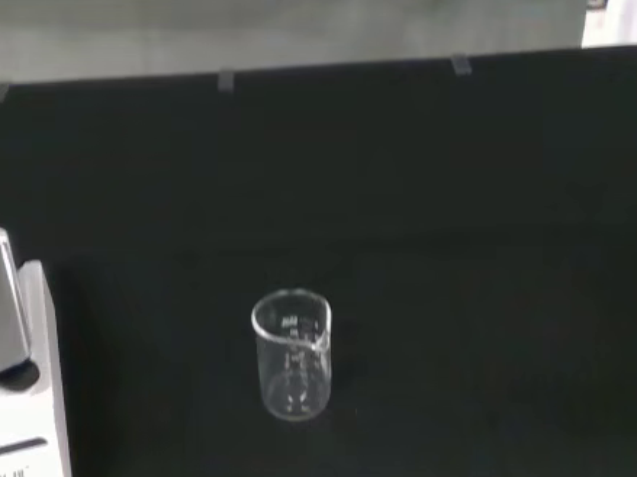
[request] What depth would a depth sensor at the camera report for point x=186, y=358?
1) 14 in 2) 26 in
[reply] 2
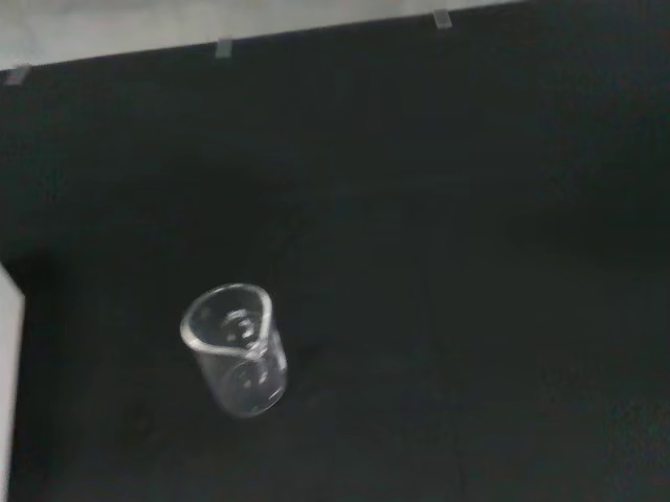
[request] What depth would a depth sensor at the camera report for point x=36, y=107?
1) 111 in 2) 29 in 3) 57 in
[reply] 2
